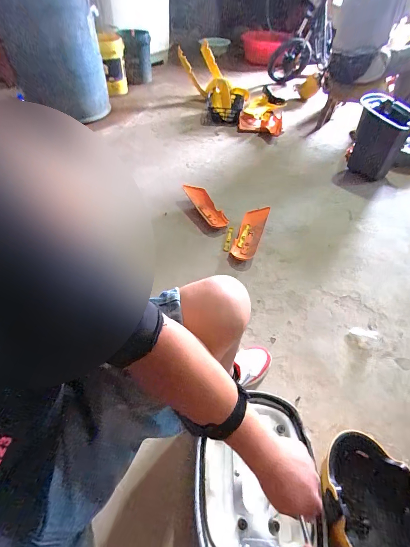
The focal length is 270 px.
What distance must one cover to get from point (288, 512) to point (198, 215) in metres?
1.13

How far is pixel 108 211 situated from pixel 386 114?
158.1 centimetres

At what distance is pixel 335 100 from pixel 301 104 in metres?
0.28

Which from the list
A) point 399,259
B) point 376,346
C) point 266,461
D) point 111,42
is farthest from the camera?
point 111,42

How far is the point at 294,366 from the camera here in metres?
0.87

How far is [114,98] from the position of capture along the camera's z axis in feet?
7.83

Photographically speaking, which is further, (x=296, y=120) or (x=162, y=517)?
(x=296, y=120)

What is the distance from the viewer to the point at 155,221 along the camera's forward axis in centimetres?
131.3

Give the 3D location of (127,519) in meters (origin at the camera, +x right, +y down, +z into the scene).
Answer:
(-0.189, 0.597, 0.651)

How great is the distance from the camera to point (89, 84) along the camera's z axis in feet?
6.03

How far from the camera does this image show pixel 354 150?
1.60 m

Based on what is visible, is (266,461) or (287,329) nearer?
(266,461)

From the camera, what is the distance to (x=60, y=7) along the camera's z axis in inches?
63.68

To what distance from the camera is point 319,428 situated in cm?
75.3

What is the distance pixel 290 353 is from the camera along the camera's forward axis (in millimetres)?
894

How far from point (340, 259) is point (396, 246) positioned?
0.990ft

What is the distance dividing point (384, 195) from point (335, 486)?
1.49 meters

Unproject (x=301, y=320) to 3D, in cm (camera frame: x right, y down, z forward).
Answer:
(35.1, 16.9, 97.3)

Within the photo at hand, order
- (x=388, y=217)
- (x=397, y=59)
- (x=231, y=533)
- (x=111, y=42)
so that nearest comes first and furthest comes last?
1. (x=231, y=533)
2. (x=388, y=217)
3. (x=397, y=59)
4. (x=111, y=42)

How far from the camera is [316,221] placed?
1378mm

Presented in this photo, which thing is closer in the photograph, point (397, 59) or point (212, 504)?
point (212, 504)

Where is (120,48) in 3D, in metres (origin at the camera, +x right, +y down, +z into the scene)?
(-0.651, -1.729, 2.064)

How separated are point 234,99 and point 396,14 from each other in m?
1.13
